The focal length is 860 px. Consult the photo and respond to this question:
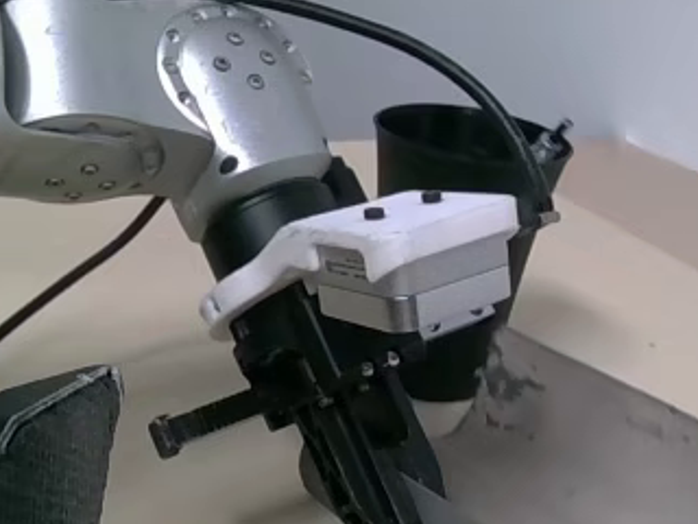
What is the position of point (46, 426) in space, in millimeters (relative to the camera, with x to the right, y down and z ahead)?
(-28, 15, 78)

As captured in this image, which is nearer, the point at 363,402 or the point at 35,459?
the point at 35,459

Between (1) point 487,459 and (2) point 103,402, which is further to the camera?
(1) point 487,459

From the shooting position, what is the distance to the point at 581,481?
12.62 inches

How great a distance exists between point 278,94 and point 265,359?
8.5cm

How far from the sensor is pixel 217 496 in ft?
0.959

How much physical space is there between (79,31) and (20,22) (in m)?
0.016

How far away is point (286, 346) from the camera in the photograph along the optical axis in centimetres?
25.6

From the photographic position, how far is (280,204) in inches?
10.79

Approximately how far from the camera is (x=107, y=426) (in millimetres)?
95

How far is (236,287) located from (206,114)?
0.055m

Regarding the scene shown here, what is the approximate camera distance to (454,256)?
0.220 m

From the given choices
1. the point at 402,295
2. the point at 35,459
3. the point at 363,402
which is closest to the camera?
the point at 35,459

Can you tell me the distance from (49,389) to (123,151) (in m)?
0.184

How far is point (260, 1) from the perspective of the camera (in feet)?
0.958

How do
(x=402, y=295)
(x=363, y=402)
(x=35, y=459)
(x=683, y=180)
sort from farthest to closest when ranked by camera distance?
(x=683, y=180) → (x=363, y=402) → (x=402, y=295) → (x=35, y=459)

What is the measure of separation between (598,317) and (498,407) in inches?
5.07

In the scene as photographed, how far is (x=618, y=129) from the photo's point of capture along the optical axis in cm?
81.8

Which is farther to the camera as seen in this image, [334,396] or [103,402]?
[334,396]

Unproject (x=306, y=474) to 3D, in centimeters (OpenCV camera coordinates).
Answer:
(-1.5, 7.5, 30.1)

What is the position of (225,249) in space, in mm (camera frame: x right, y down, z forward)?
(-40, -4, 279)

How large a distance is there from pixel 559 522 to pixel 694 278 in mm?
284

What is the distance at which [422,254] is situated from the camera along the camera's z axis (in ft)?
0.700
